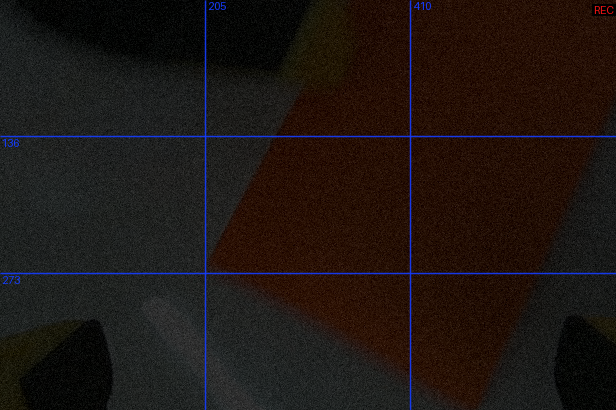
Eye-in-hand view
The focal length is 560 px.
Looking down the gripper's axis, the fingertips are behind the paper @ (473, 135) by 4.1 inches.
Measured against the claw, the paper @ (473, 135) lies right.
